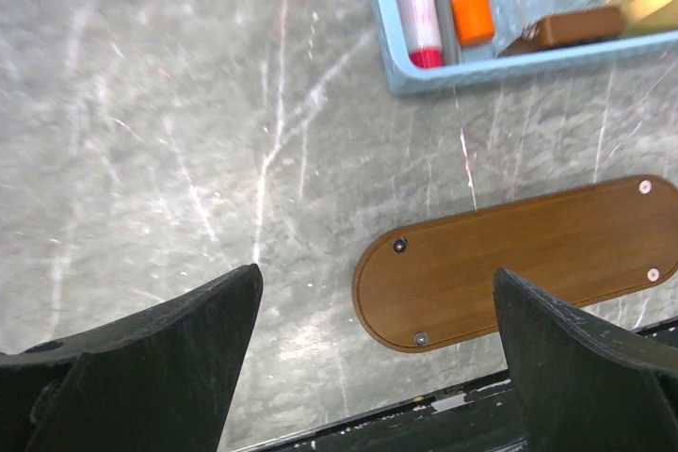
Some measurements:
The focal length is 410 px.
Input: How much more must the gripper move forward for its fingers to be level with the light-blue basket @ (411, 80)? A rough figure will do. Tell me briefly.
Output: Around 167 mm forward.
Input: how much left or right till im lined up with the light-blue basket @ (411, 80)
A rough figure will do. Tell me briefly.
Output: 17 mm to the right.
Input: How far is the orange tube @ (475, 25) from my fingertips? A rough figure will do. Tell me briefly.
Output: 243 mm away.
